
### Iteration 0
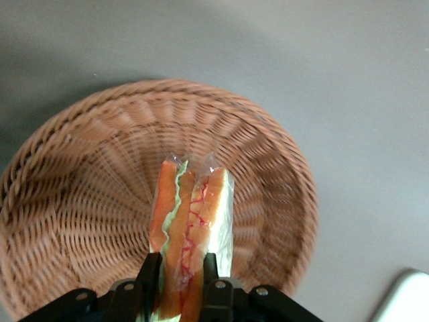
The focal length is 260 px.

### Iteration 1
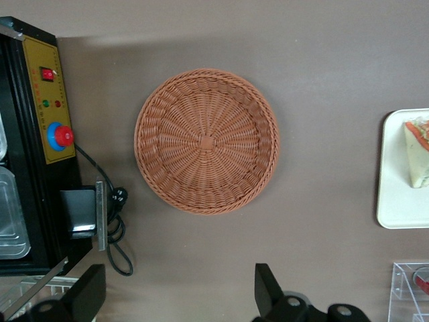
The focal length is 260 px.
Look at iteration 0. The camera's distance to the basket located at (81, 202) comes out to 245 mm.
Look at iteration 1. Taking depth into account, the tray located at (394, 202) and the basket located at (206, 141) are 441 mm apart.
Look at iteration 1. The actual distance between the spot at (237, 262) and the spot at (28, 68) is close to 577 mm.
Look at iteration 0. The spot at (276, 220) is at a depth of 291 mm.
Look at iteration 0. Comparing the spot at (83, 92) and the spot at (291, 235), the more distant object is the spot at (291, 235).
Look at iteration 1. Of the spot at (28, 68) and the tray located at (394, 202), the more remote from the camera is the tray located at (394, 202).
